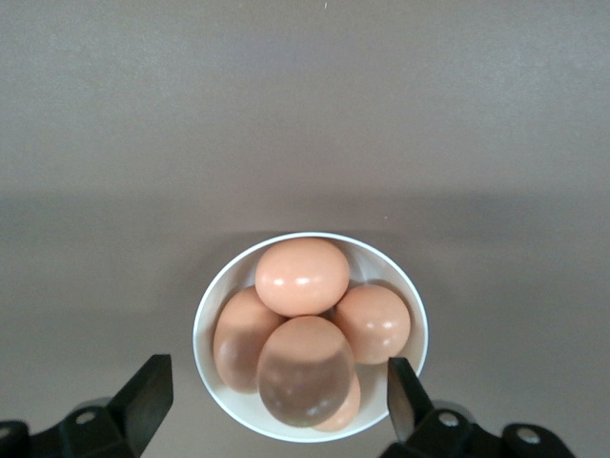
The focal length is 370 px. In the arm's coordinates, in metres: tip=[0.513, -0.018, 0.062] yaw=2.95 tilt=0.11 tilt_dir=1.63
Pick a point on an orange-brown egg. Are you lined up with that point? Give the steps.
Orange-brown egg: pixel (246, 322)
Going straight down, the gripper lands at: (284, 343)
Offset right in the picture ≈ -0.022 m
Offset up in the picture ≈ 0.002 m
Picture right, in the arm's axes = (cos(yaw), sin(yaw)) = (cos(2.95), sin(2.95)) = (-0.982, 0.190)
Picture up, in the arm's axes = (-sin(yaw), cos(yaw)) = (-0.190, -0.982)
Move = offset right × picture right + offset up × picture up = -0.022 × (-0.982, 0.190) + 0.002 × (-0.190, -0.982) = (0.021, -0.006) m
New position = tip + move = (0.513, -0.018) + (0.021, -0.006) = (0.534, -0.024) m
Length of the move = √(0.021² + (-0.006)²) = 0.022 m
Lined up (within 0.02 m)? 0.022 ≥ 0.02, so no
